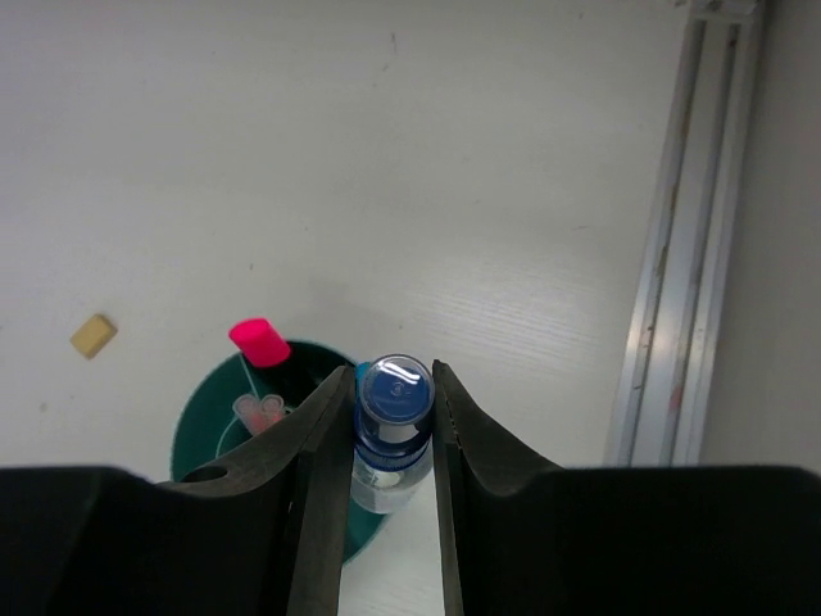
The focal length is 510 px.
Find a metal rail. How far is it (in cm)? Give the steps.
Pixel: (668, 257)
Opposite edges: (651, 227), (732, 242)
Apparent span = √((732 − 651)² + (242 − 227)²) = 82 px
Actual span ≈ 7.0 cm
Distance from the camera = focal length × actual span ÷ apparent span = 510 × 7.0 ÷ 82 = 43.5 cm
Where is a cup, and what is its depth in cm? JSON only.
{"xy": [205, 435], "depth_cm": 35.0}
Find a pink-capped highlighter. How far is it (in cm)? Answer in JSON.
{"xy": [261, 343], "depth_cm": 30.3}
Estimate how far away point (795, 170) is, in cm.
37.6
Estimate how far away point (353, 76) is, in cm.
48.0
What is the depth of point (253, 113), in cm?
48.3
